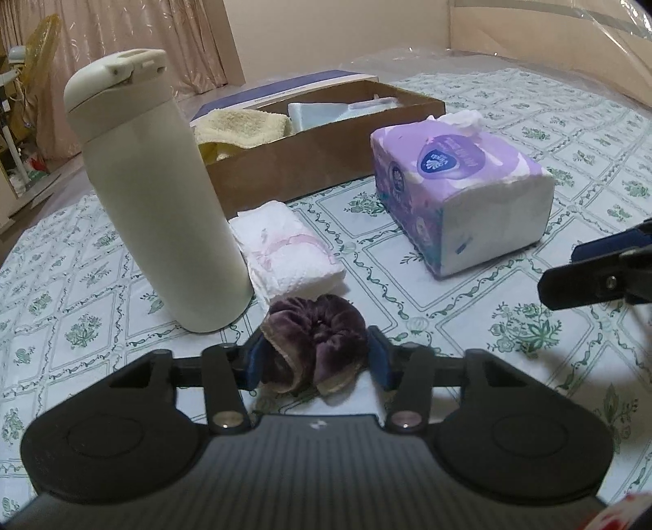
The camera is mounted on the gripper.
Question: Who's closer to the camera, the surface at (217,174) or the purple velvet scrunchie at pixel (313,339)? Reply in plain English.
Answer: Closer: the purple velvet scrunchie at pixel (313,339)

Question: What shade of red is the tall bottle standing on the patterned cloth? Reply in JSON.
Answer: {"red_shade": null, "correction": "The tall bottle is not red; it is white or cream."}

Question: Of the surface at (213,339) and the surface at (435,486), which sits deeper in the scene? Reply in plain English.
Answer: The surface at (213,339).

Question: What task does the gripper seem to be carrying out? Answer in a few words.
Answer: Picking up a scrunchie

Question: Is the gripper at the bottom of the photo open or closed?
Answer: The gripper is open, with its fingers apart on either side of the scrunchie.

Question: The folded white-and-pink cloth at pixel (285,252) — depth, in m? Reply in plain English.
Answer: Looks like 0.201 metres.

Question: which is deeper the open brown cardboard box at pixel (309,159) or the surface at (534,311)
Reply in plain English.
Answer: Probably the open brown cardboard box at pixel (309,159).

